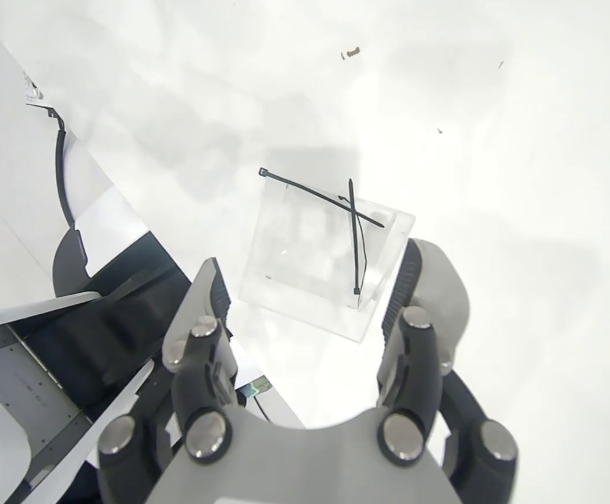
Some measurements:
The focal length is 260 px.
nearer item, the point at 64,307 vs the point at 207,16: point at 207,16
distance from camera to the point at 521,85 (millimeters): 155
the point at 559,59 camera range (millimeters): 149
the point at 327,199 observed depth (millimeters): 188
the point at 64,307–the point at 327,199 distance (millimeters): 525
